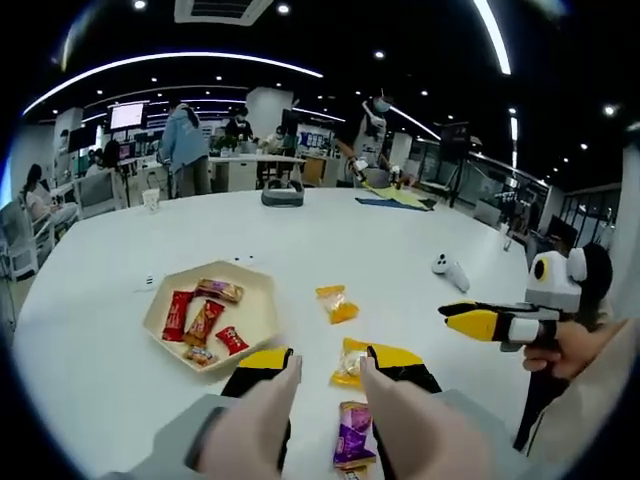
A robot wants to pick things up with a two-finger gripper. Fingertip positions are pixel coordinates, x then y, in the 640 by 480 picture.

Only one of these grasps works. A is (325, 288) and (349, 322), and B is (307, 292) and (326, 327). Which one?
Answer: A

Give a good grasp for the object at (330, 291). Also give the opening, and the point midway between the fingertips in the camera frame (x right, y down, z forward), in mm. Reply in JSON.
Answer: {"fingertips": [[310, 294], [360, 312]], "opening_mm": 90, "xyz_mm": [14, 94, 345]}

